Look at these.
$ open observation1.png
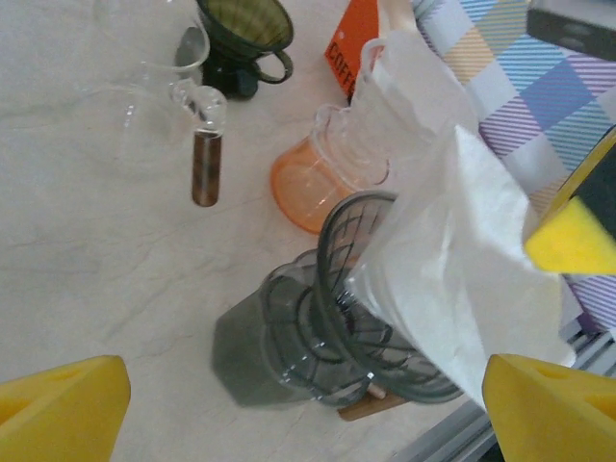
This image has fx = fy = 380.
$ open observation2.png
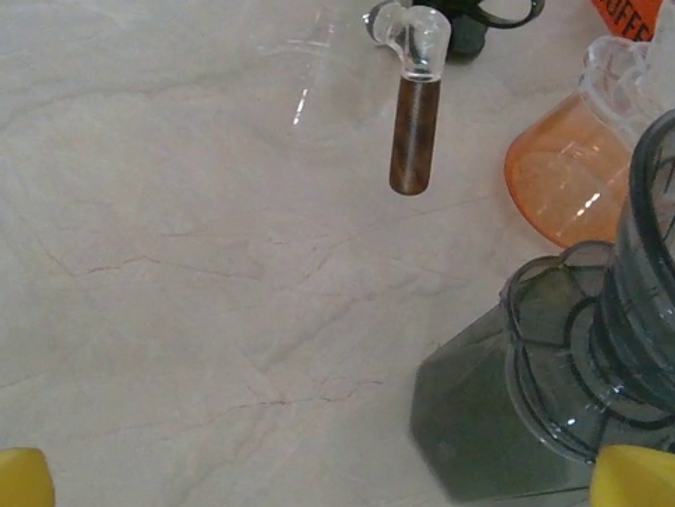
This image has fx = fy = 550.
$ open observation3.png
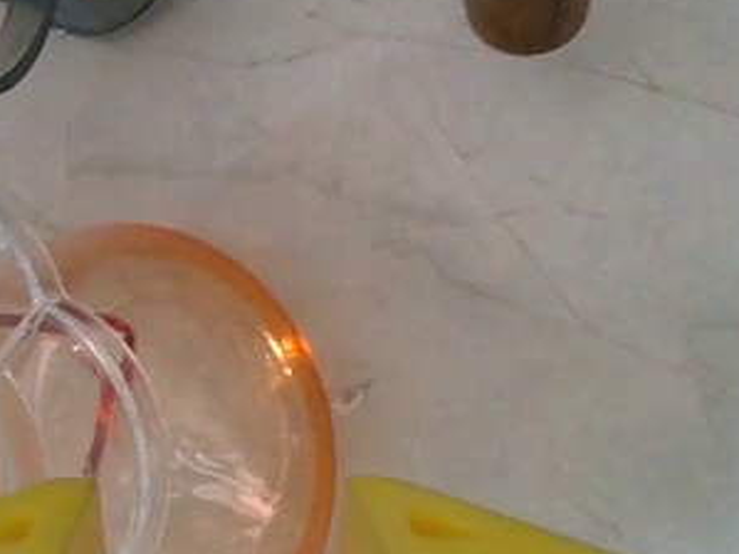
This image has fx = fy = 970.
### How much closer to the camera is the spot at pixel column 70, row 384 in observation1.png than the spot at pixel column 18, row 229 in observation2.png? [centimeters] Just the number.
19.4

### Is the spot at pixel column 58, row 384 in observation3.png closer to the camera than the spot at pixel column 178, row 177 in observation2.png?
yes

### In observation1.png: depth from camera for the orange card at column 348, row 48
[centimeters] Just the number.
50.8

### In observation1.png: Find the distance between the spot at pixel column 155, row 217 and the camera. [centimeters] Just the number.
31.4

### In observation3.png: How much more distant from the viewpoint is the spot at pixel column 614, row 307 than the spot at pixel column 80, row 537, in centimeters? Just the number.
12.7

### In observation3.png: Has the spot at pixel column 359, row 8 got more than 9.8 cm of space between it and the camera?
yes

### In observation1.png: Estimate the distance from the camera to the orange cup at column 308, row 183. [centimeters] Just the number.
35.8

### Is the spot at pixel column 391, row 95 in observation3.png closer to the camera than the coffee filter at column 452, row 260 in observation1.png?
no

